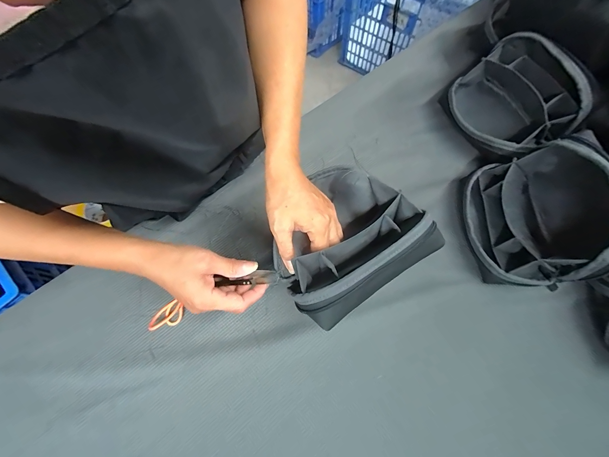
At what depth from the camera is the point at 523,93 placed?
0.39 meters

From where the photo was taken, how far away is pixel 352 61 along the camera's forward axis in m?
1.81

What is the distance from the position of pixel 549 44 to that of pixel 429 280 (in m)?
0.36

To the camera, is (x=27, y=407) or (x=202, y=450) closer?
(x=27, y=407)

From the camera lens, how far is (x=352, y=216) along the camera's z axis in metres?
0.34

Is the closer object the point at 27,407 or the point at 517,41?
the point at 27,407

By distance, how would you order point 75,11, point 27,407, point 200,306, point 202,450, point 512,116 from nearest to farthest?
point 75,11, point 200,306, point 27,407, point 202,450, point 512,116

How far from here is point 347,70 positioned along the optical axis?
188.2cm

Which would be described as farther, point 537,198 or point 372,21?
point 372,21

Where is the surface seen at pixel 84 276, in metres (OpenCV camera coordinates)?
(-0.294, 0.065, 0.343)

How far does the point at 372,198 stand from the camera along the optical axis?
1.021ft

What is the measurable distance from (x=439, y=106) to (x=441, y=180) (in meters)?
0.16

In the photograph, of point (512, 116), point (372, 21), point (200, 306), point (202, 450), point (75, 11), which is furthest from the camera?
point (372, 21)

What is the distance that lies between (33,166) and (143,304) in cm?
24.4

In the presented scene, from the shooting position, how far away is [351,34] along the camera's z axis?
1.68 metres

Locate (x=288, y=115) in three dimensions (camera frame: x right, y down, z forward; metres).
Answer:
(-0.016, -0.113, 0.257)

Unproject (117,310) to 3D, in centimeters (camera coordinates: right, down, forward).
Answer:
(-24.7, 10.9, 34.0)

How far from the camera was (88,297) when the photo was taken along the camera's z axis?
34.0cm

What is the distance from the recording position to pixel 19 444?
29.4 centimetres

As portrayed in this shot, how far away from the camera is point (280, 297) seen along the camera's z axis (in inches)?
13.33

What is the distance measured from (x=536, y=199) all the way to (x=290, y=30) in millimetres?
370

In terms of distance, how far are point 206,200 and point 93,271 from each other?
0.17 m

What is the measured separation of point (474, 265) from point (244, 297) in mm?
313
